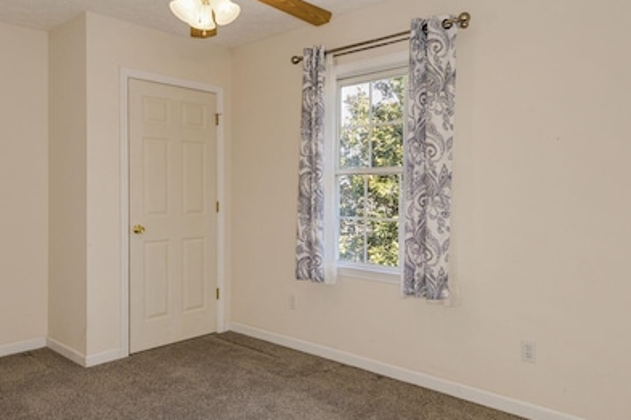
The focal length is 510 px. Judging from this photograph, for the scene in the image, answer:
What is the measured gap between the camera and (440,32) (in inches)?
116

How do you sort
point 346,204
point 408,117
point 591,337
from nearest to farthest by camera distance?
point 591,337 < point 408,117 < point 346,204

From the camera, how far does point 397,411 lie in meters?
2.92

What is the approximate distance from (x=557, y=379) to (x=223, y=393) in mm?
1912

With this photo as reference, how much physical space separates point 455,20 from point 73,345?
349 cm

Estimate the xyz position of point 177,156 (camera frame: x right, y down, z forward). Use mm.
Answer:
(-1136, -448, 4147)

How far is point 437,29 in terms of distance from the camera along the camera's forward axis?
9.65ft

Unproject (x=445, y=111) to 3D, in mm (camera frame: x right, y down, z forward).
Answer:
(765, -584, 2947)

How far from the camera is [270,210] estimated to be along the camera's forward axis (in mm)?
4207

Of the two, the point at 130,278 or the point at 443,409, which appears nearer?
the point at 443,409

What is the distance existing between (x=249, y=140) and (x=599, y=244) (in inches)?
110

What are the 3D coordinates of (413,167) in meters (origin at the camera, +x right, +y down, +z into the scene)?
(0.60, -0.26, 3.06)

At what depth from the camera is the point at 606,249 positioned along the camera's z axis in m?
2.54

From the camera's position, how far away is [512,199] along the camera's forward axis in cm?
284

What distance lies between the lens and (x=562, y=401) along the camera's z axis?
2715 mm

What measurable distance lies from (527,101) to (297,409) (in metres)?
2.16

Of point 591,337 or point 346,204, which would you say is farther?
point 346,204

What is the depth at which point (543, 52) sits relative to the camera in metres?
2.69

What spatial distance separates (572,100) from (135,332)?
338cm

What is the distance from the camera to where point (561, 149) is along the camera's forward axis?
2658mm

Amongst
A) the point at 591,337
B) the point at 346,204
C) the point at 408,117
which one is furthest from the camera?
the point at 346,204

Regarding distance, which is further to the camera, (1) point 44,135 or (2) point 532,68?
(1) point 44,135

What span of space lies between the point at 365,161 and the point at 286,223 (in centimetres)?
89
